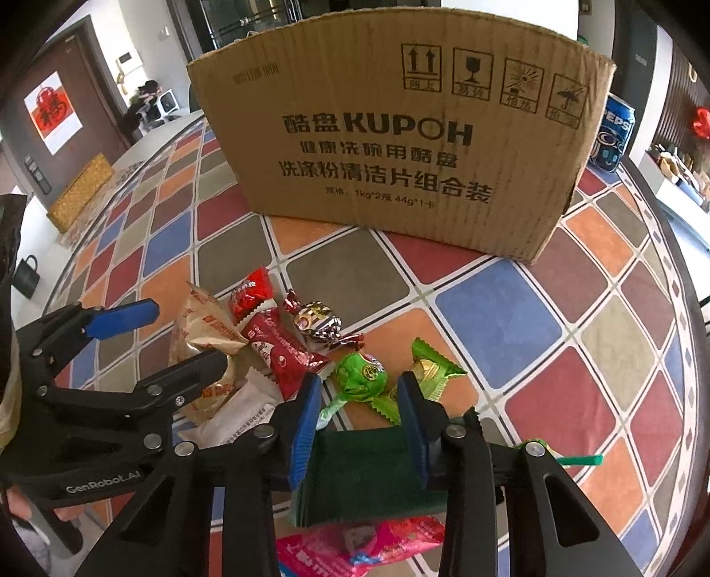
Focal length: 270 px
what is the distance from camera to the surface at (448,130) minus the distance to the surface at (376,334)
about -5.3 cm

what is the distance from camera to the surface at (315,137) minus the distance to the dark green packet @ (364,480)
about 3.1 cm

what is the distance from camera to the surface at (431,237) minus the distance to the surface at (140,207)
about -12.4 cm

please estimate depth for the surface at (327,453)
about 11.6 cm

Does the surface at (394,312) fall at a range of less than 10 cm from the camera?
no

